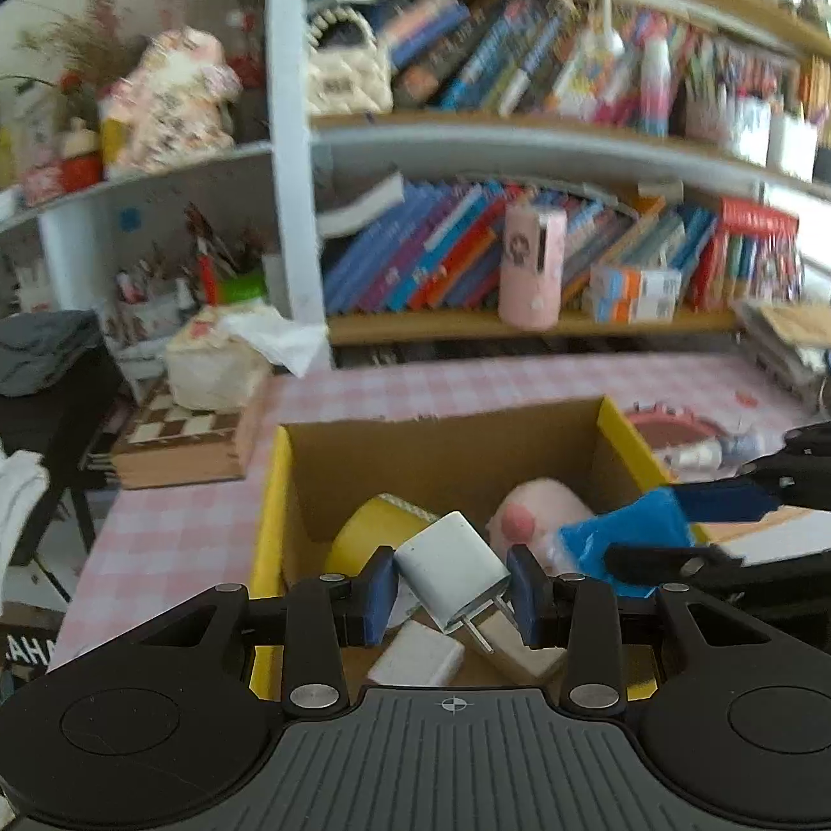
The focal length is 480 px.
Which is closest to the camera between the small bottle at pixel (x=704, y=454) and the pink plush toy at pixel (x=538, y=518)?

the pink plush toy

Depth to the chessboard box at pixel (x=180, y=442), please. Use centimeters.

about 40.7cm

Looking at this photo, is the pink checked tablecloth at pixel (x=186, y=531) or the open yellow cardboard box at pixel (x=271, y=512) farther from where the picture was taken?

the pink checked tablecloth

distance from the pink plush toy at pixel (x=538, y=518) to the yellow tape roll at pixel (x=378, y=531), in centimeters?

about 10.0cm

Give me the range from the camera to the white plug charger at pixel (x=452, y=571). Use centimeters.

about 13.9cm

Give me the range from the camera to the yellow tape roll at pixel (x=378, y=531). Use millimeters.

about 284mm

